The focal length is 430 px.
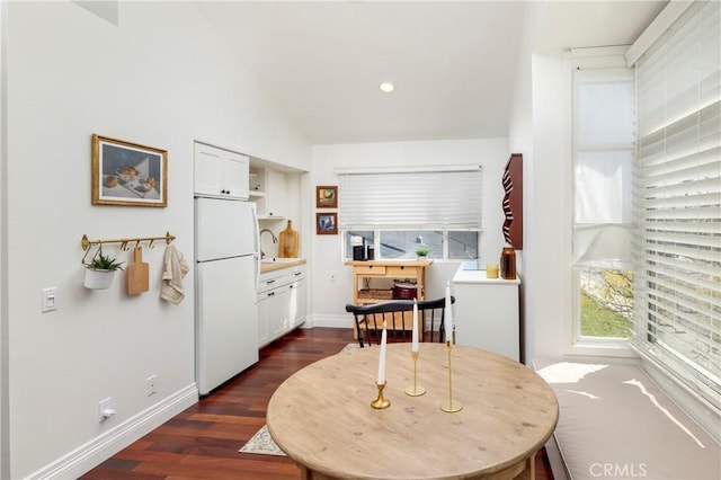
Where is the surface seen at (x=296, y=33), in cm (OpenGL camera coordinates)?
(-54, 175, -364)

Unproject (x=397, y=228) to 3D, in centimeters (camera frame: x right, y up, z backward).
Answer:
(48, 15, -559)

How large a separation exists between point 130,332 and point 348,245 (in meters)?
3.35

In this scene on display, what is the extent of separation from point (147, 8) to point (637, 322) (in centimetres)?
359

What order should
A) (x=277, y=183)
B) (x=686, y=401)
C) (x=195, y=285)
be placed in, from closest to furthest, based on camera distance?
(x=686, y=401), (x=195, y=285), (x=277, y=183)

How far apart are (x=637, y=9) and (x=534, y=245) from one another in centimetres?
132

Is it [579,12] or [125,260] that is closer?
[579,12]

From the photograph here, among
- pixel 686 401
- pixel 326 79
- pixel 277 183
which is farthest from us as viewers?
pixel 277 183

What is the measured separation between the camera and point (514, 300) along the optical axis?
10.4 feet

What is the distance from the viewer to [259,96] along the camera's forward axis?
430 cm

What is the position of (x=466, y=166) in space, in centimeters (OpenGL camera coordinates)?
(132, 92, -533)

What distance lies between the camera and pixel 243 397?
11.1 ft

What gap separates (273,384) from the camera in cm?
365

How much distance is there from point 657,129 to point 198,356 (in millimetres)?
3365

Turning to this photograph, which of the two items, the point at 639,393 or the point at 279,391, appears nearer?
the point at 279,391

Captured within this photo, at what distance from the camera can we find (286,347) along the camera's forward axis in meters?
4.75

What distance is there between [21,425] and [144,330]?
0.86m

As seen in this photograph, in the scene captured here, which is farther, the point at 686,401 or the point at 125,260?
the point at 125,260

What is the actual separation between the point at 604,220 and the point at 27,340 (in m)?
3.16

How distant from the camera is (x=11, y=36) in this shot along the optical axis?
2012mm

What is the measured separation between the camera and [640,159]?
2402 millimetres

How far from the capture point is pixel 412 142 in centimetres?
550

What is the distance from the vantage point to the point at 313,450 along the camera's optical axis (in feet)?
3.86
